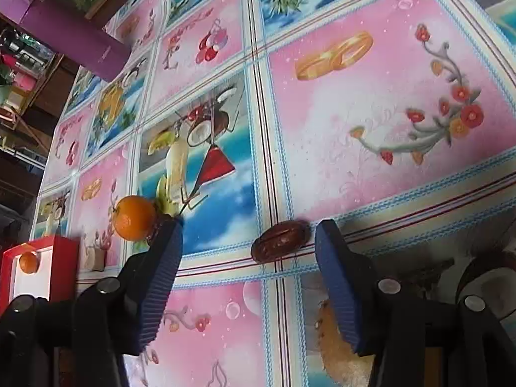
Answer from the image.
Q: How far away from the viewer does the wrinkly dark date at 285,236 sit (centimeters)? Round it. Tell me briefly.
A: From the viewpoint of this photo, the wrinkly dark date at 285,236 is 14 cm away.
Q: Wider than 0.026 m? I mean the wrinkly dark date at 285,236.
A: no
